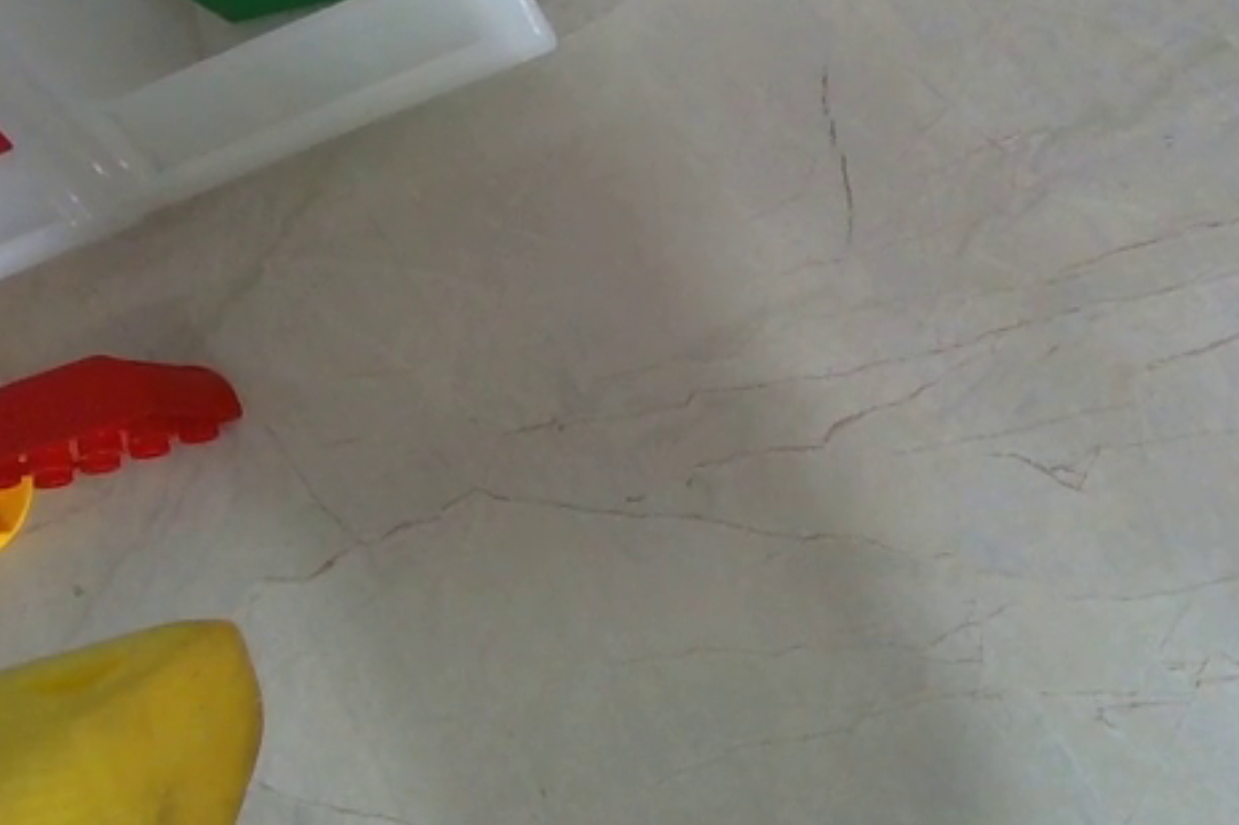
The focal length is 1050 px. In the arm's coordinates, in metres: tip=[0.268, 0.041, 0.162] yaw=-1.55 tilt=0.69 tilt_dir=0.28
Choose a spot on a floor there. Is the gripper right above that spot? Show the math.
Floor there: pixel (807, 468)
Going straight down, the gripper lands at: (910, 566)
Gap right in the image ~ -0.024 m
Gap up in the image ~ 0.022 m
Image right, in the arm's axes = (cos(yaw), sin(yaw)) = (cos(-1.55), sin(-1.55)) = (0.021, -1.000)
Image up, in the arm's axes = (-sin(yaw), cos(yaw)) = (1.000, 0.021)
Move = gap right * image right + gap up * image up = -0.024 * (0.021, -1.000) + 0.022 * (1.000, 0.021) = (0.021, 0.024) m
Target = tip + move = (0.268, 0.041) + (0.021, 0.024) = (0.289, 0.065) m
Distance to move = sqrt(0.021**2 + 0.024**2) = 0.032 m
Lined up (within 0.02 m)? 0.032 >= 0.02, so no
